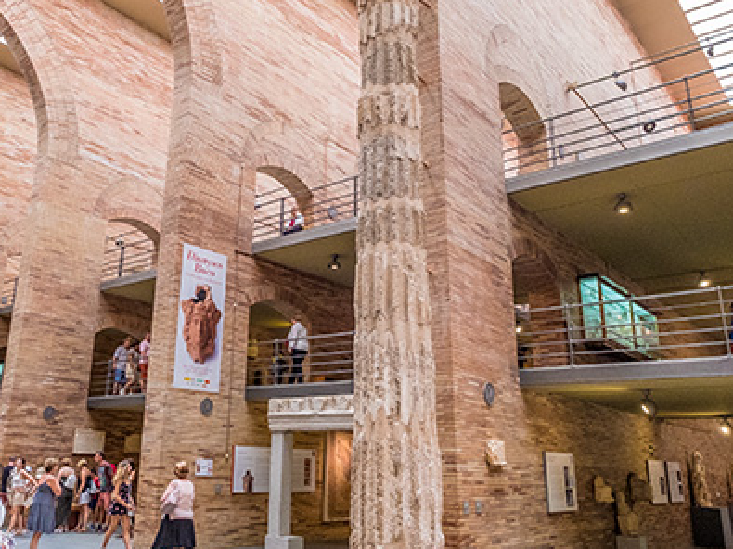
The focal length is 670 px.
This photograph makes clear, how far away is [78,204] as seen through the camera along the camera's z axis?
15590 millimetres

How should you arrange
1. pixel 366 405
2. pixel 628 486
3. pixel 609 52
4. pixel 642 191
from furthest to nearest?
pixel 609 52 > pixel 628 486 > pixel 642 191 > pixel 366 405

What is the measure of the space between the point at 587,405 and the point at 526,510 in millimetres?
3274

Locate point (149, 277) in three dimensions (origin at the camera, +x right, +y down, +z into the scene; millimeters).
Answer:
(-5090, 59, 14992)

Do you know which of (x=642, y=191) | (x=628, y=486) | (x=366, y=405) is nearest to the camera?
(x=366, y=405)

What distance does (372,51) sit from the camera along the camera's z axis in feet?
27.6

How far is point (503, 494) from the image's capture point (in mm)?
9213

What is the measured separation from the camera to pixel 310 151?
16.2 meters

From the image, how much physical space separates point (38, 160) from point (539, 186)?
38.1ft

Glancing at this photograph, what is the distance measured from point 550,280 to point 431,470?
6.41 metres

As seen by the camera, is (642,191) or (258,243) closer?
(642,191)

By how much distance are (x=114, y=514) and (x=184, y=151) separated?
6625 millimetres

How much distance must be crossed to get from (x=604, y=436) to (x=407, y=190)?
24.2 ft

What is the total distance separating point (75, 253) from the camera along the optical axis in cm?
1532

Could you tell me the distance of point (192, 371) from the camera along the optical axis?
11614mm

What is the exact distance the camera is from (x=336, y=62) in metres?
18.2

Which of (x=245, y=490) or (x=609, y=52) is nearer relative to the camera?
(x=245, y=490)

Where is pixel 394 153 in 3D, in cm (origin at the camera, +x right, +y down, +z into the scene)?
(29, -146, 799)

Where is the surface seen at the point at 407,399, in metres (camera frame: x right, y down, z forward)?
(0.40, 1.34, 7.34)

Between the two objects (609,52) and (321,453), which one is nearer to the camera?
(321,453)

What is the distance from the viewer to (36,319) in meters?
14.1

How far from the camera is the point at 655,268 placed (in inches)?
620

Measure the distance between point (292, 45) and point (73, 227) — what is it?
7.05 meters
